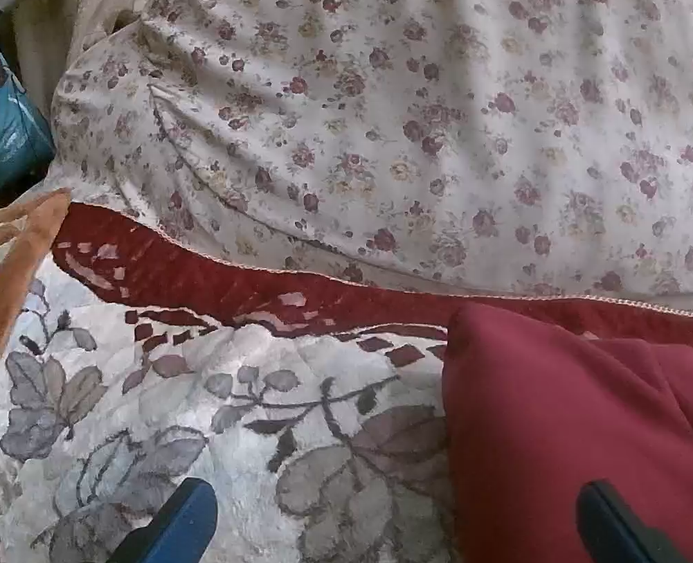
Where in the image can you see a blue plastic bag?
(1,136)

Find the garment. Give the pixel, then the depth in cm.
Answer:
[568,483], 13.8 cm

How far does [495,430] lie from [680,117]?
50.2 cm

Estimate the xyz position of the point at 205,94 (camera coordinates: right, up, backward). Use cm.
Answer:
(-20.4, 27.2, -54.5)

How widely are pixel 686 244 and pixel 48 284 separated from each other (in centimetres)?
71.3

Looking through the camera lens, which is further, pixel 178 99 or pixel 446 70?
pixel 178 99

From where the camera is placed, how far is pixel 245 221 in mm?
510

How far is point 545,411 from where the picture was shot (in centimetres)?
17.6

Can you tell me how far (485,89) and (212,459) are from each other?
450 millimetres

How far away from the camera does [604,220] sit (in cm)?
40.5

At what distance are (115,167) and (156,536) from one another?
641 millimetres

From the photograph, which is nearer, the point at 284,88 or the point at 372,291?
the point at 372,291

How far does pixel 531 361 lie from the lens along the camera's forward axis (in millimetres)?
212

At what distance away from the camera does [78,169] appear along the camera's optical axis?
0.636 m

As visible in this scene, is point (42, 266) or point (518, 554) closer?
point (518, 554)

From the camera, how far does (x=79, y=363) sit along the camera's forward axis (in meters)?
0.367

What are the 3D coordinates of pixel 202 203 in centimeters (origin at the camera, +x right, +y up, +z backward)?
(-18.5, 10.5, -52.3)

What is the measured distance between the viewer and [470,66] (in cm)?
43.1

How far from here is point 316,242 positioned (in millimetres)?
492
